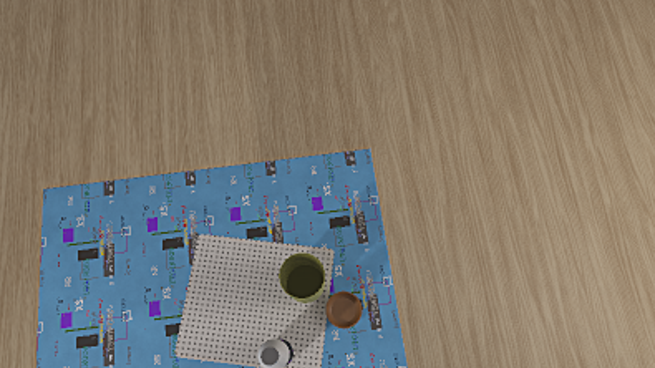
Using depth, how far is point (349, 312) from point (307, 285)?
4.2in
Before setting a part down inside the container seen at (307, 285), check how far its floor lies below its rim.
4.9in
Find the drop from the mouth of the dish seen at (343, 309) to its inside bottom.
0.5in
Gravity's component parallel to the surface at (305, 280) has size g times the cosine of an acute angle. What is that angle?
90°
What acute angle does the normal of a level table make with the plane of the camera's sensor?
70°
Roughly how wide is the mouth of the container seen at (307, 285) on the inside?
3.4in
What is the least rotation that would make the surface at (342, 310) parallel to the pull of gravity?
89°
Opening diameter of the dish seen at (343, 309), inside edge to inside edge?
2.8in
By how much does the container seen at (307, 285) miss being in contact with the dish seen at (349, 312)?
0.8in
